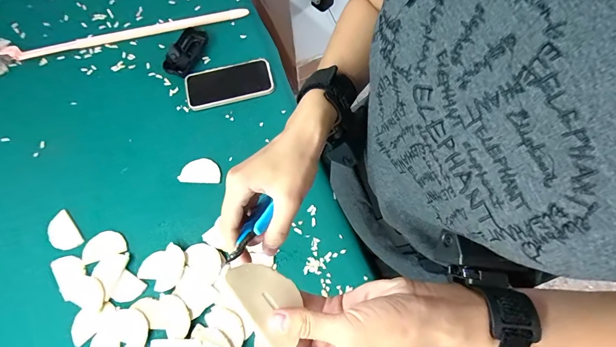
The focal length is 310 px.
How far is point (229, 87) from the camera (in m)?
0.583
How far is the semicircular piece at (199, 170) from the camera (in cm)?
54.5
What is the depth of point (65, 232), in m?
0.512
